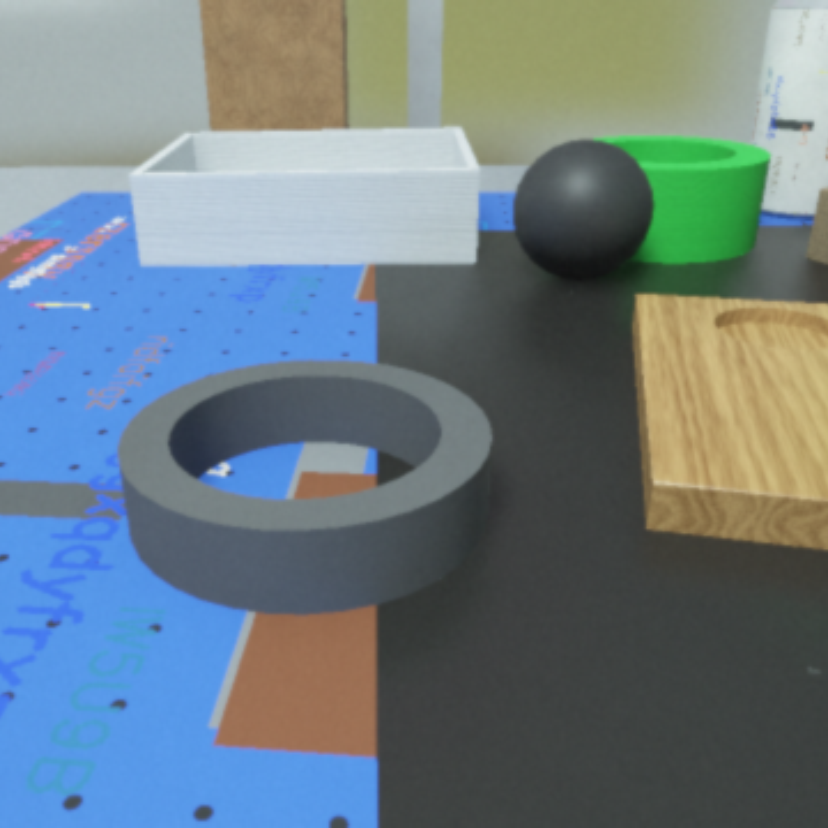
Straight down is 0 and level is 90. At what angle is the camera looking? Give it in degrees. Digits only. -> 64
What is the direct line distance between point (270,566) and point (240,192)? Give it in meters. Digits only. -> 0.30
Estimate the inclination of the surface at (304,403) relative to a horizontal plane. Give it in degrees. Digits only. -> 90
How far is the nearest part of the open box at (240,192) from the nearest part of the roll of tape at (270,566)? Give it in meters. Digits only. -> 0.19
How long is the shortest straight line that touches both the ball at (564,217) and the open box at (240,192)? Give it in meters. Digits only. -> 0.02
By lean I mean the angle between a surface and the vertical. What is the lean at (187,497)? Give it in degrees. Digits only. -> 90
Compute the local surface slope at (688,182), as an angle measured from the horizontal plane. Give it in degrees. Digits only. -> 89
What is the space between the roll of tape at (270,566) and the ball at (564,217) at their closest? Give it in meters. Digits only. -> 0.16
